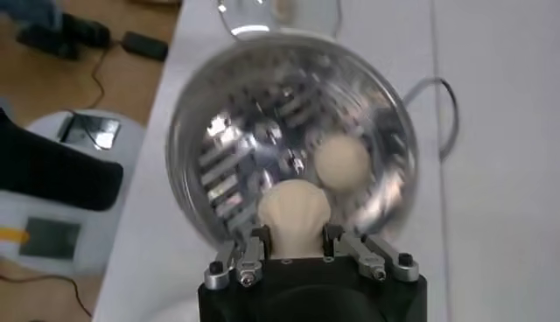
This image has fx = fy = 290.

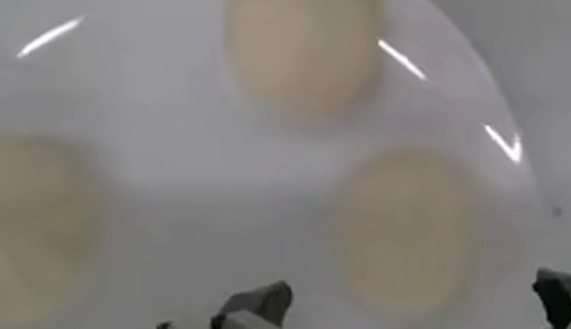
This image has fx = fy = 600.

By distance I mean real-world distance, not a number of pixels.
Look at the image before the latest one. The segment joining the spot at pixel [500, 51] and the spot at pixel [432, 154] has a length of 36.7 centimetres.
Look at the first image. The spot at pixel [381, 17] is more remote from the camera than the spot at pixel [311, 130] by 31.5 centimetres.
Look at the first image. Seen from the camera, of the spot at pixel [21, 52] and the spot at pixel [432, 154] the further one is the spot at pixel [21, 52].
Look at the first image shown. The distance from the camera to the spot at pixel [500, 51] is 71.9 centimetres.
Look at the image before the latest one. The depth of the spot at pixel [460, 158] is 61.5 centimetres.
